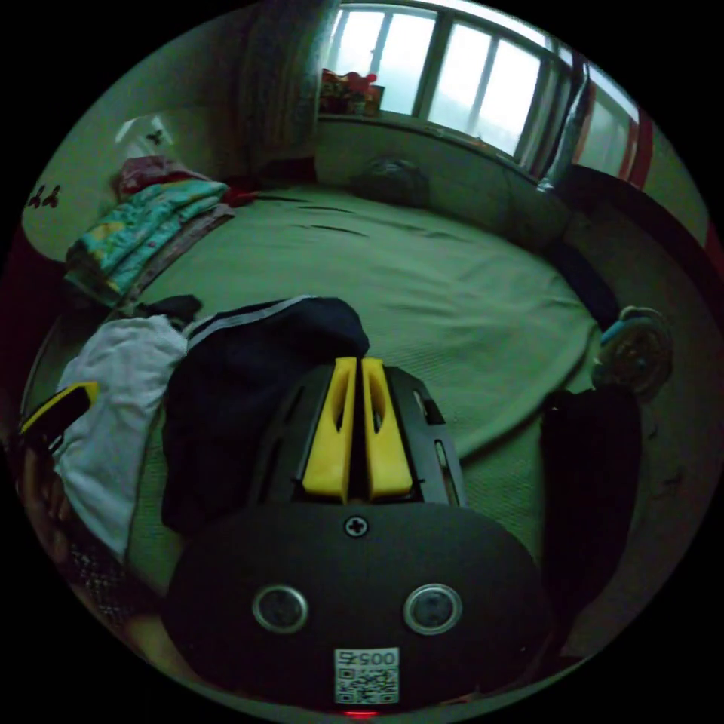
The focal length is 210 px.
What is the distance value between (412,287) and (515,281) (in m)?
0.47

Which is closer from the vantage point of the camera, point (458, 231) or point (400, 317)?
point (400, 317)

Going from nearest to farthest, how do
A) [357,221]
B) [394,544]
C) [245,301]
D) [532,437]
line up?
[394,544] → [532,437] → [245,301] → [357,221]

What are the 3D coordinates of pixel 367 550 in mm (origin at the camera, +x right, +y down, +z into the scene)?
(1, 44, 40)

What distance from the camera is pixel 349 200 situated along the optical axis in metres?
0.77

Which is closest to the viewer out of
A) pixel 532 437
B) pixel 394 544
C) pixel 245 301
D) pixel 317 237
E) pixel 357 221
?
pixel 394 544

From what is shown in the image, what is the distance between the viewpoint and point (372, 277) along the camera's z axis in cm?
43.2

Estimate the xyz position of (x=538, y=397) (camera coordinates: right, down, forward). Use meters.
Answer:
(0.312, 0.052, 0.301)

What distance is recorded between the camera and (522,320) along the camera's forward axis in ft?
1.49

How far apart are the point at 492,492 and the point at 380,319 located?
1.062ft

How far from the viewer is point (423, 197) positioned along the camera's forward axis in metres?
0.90

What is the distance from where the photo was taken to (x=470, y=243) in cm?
71.1

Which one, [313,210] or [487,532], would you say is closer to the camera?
[487,532]

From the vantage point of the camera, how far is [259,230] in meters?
0.52

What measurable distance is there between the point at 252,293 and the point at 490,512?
20.84 inches

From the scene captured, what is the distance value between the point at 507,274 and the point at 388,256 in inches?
18.31

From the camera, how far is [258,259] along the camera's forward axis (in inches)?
16.77

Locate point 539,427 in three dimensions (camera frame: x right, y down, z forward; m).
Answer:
(0.302, 0.102, 0.281)

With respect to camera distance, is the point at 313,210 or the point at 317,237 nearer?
the point at 317,237

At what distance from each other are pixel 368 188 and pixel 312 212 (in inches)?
17.44

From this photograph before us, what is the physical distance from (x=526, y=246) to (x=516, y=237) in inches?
3.19

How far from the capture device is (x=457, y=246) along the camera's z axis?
663 millimetres

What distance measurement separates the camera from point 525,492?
228 millimetres
